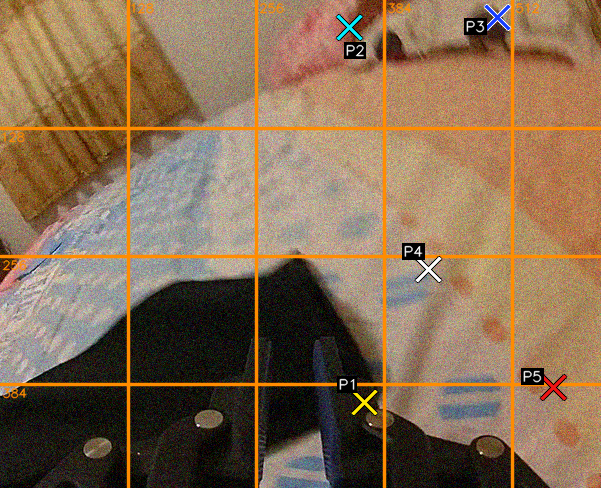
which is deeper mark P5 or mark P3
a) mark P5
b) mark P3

b)

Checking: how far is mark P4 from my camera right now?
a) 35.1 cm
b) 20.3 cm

b)

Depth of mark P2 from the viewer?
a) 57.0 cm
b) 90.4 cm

b)

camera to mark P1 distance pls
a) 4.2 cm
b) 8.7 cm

b)

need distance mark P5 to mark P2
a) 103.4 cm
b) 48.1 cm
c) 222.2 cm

a)

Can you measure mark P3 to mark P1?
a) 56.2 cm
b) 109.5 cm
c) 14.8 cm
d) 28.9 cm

a)

